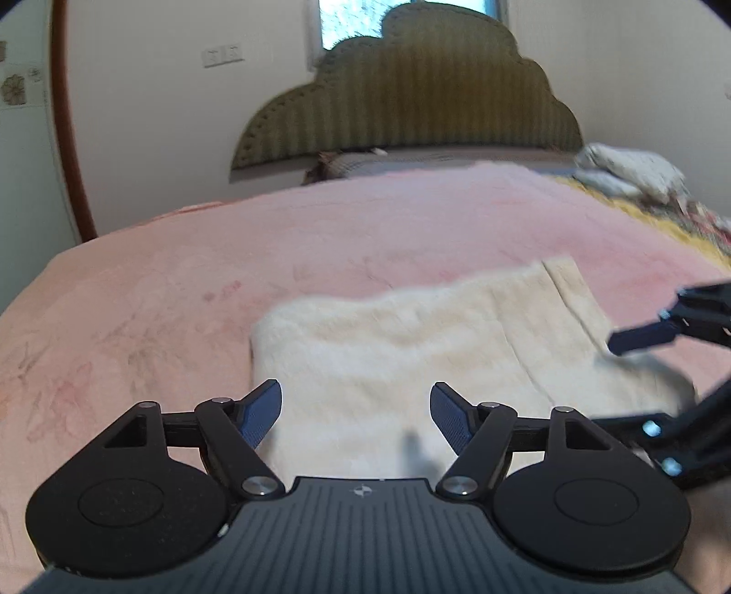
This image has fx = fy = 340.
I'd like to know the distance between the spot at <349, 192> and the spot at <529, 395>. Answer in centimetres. 54.6 centimetres
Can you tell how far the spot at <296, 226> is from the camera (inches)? 19.9 inches
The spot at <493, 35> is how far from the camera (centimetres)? 121.6 centimetres
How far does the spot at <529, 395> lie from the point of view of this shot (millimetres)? 201 millimetres
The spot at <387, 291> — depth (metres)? 0.339 metres
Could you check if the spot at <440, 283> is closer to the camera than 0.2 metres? no
